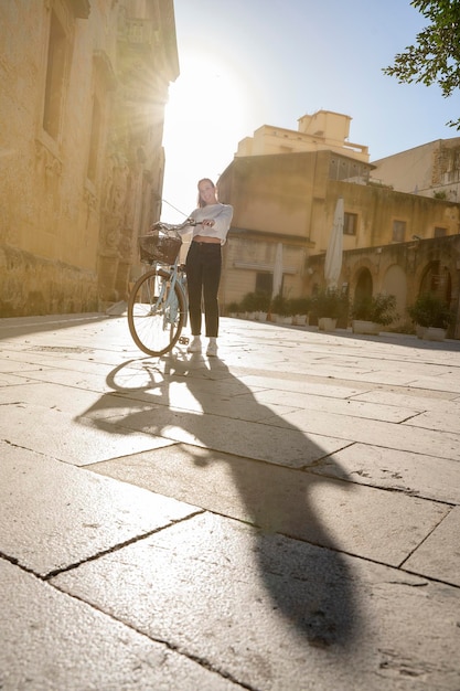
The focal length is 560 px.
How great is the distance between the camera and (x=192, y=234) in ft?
17.4

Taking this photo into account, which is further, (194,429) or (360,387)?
(360,387)

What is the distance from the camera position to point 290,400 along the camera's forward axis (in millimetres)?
3240

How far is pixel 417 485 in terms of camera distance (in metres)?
1.72

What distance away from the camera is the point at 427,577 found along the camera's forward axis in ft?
3.64

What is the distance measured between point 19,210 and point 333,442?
6578 mm

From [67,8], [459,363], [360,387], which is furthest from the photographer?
[67,8]

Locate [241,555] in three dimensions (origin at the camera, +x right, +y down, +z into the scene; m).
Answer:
(0.02, 0.44, 1.16)

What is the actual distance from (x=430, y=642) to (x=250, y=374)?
3.45 metres

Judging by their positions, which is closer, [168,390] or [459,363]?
[168,390]

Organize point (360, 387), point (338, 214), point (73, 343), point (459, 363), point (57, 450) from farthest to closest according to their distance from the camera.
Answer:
point (338, 214) > point (459, 363) > point (73, 343) > point (360, 387) > point (57, 450)

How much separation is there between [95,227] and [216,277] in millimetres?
8622

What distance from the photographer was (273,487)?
1.62m

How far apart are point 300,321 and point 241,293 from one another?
9.24m

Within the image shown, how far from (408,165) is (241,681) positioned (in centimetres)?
4694

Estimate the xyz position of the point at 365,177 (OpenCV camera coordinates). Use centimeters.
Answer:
(890, -1104, 3662)

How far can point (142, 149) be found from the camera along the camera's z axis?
2117cm

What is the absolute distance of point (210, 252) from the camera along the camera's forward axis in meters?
5.19

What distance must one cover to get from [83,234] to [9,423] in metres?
10.2

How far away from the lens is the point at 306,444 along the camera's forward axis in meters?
2.18

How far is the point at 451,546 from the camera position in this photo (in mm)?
1262

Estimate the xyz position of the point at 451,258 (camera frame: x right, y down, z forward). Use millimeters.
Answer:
(7441, -2906, 18734)

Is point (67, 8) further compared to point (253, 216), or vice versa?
point (253, 216)
